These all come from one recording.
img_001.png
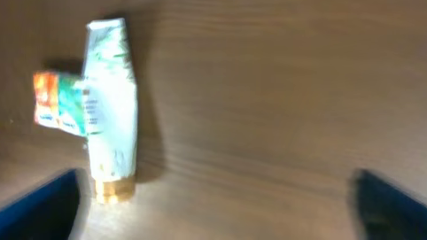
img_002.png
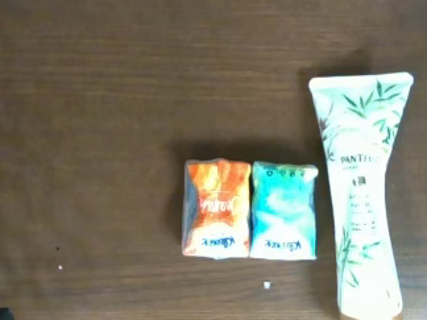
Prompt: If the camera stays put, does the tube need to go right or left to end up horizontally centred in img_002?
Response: Left.

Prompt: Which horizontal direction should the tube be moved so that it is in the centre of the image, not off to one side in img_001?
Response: Right.

